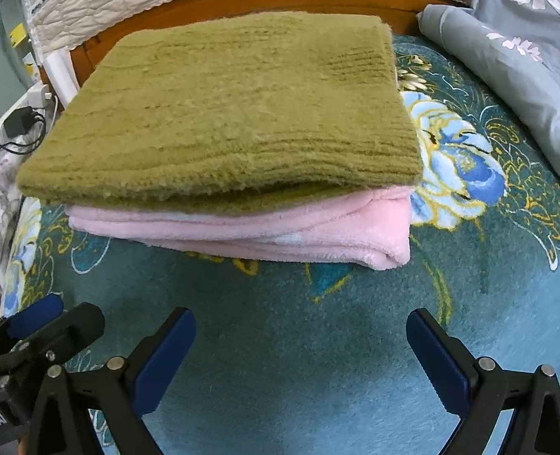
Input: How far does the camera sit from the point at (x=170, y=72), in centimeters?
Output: around 15.5 centimeters
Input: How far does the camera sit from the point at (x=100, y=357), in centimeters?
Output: around 14.1 centimeters
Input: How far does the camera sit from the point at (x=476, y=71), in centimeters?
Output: around 28.1 centimeters
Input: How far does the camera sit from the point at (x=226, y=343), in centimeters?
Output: around 14.6 centimeters
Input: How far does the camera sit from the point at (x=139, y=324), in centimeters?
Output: around 15.5 centimeters
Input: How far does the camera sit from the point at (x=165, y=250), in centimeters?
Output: around 18.6 centimeters
